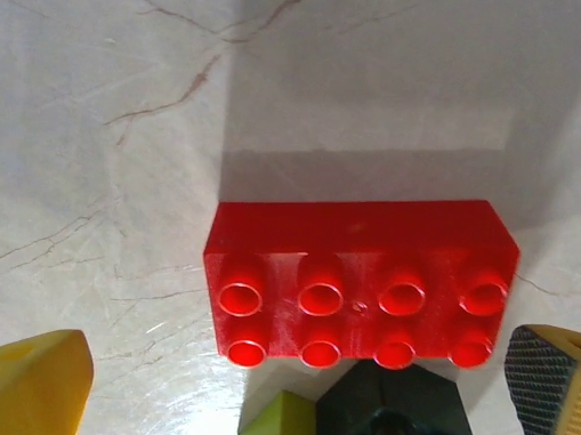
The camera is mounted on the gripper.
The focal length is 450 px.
(1) To swap the red lego at (390, 283) and the lime-green lego at (283, 432), which way should someone at the camera slide the red lego at (390, 283), right or left?
Solution: left
(2) If the photo is revealed on screen with an upward wipe, which of the lime-green lego at (283, 432) or the red lego at (390, 283) shows up first?
Solution: the lime-green lego
(3) If we want the lime-green lego at (283, 432) and the red lego at (390, 283) less likely to touch, which way should the red lego at (390, 283) be nudged sideways in the picture, left or right?
Solution: right
(4) Suppose the red lego at (390, 283) and the lime-green lego at (283, 432) were aligned directly in front of the lens, one behind the other. Which would be hidden, the red lego at (390, 283) or the lime-green lego at (283, 432)?
Solution: the lime-green lego
